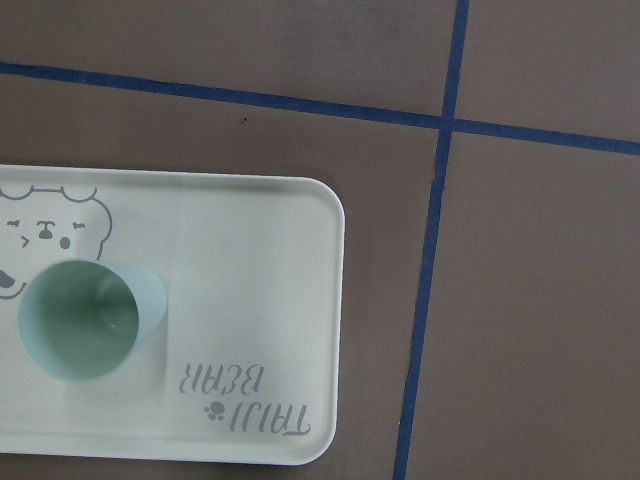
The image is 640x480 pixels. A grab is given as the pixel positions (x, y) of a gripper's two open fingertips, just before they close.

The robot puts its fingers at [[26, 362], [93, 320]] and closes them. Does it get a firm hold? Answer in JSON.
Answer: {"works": true}

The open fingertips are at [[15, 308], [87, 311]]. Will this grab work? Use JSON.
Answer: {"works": true}

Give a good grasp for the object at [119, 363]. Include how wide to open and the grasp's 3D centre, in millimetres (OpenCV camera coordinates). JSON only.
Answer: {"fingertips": [[55, 259], [115, 378]], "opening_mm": 90, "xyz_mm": [-159, 54, 310]}

